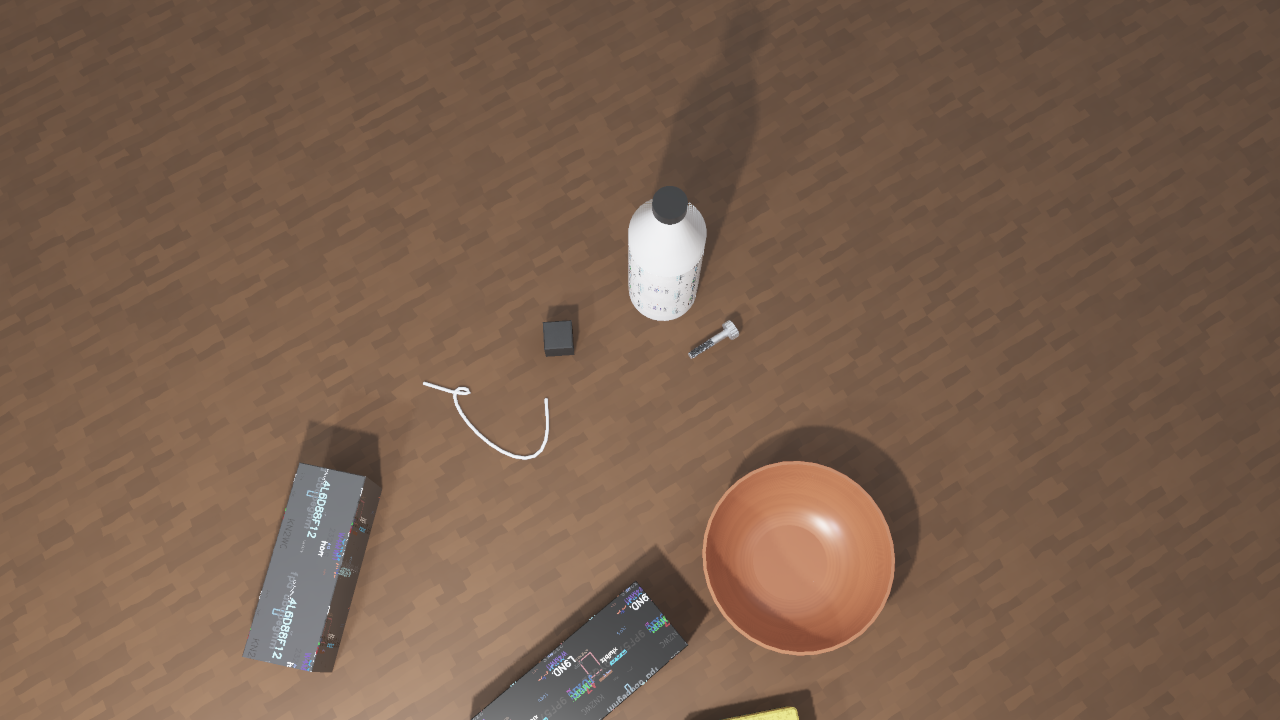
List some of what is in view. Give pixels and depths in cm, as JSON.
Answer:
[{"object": "bolt", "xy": [717, 338], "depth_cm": 112.8}, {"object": "block", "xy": [558, 338], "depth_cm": 111.0}]

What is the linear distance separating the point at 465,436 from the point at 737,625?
0.322 m

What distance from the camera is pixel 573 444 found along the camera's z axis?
111.1 centimetres

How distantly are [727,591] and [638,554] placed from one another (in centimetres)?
9.4

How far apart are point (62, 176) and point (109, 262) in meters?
0.114

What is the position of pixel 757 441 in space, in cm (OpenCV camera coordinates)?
(11.6, 8.0, 111.3)

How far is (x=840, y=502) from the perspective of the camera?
106.8 centimetres

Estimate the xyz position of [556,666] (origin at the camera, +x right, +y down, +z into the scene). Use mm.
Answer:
(-73, 268, 988)

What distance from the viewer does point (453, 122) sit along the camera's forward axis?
120.4 centimetres

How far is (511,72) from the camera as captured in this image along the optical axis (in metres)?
1.221

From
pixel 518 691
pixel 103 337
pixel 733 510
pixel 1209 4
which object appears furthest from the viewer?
pixel 1209 4

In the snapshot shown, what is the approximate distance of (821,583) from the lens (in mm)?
1072

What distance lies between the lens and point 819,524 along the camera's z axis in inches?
42.72

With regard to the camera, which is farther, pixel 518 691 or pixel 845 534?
pixel 845 534

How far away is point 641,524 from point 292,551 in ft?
1.059

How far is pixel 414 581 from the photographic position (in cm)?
107.4

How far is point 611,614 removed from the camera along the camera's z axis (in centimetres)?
100.1

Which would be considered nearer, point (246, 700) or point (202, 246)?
point (246, 700)
